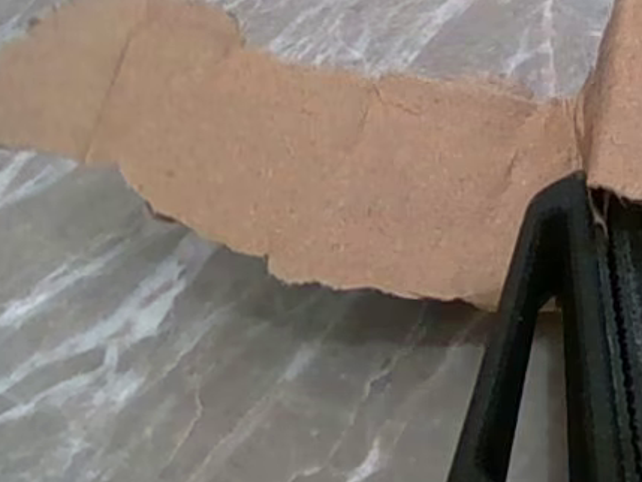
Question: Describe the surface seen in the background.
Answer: It is a grey, marble-patterned surface with white veins.

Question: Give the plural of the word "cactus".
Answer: Cacti or cactuses

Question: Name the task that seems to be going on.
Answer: Picking up or handling torn cardboard

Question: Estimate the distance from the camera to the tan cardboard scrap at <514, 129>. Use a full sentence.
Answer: The tan cardboard scrap at <514, 129> lies at roughly 12.7 cm from the camera.

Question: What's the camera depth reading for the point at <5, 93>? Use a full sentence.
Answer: The camera is separated from the point at <5, 93> by 14.8 cm.

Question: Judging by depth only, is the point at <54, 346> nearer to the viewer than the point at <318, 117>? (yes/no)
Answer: No.

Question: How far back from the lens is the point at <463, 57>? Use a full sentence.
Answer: The picture puts the point at <463, 57> at a depth of 18.2 cm.

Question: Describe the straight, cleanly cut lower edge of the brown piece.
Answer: Its lower edge is actually torn and ragged.

